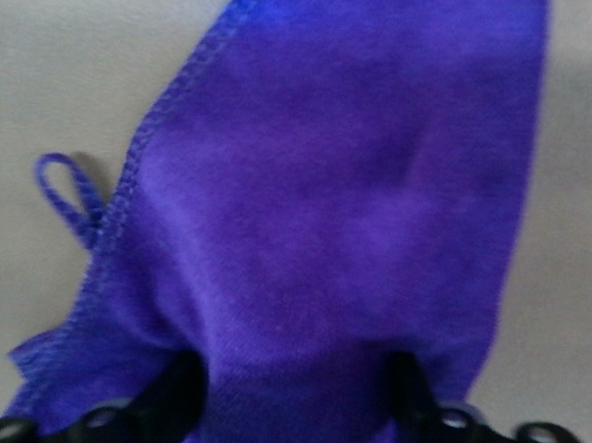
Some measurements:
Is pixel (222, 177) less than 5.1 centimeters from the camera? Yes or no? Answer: no
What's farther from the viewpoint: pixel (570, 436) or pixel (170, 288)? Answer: pixel (170, 288)
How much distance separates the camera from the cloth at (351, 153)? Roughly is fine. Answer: 12 centimeters
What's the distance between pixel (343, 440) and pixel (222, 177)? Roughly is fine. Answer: 8 centimeters
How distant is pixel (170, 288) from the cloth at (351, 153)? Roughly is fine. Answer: 6 centimeters
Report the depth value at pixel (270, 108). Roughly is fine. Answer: 11 centimeters
